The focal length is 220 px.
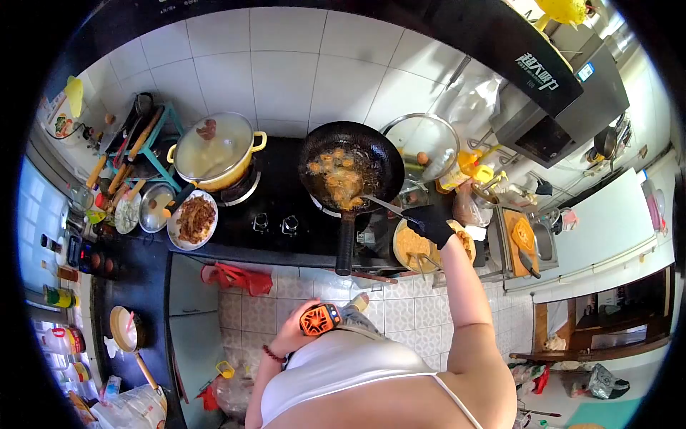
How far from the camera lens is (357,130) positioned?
2.292 ft

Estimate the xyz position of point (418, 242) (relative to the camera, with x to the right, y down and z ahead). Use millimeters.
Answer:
(246, 78, 839)

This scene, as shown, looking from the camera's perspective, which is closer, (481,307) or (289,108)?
(481,307)

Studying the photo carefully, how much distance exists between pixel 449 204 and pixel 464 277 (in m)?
0.625

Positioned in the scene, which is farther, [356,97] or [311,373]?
[356,97]

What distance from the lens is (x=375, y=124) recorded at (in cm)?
76.2

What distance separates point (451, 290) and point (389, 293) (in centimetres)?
116.0

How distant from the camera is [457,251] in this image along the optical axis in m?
0.429

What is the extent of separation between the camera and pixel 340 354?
0.311 meters

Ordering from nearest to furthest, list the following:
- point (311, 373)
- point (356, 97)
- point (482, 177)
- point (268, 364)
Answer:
point (311, 373)
point (268, 364)
point (356, 97)
point (482, 177)

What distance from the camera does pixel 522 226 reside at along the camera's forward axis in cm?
101.2

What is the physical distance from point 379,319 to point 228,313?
103.4 cm

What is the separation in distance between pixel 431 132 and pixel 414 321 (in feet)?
4.294

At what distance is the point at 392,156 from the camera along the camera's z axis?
0.666 m

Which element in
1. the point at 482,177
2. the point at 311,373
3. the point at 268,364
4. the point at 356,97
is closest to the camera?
the point at 311,373

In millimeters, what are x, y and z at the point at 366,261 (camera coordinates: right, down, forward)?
(39, 142, 802)

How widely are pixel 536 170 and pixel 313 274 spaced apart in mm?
1527

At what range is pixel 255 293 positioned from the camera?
0.953 m

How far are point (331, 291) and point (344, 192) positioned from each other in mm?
1018

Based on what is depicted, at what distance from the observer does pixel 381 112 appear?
30.01 inches

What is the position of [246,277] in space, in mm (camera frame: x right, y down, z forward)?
(-533, 264, 956)

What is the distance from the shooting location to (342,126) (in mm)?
693
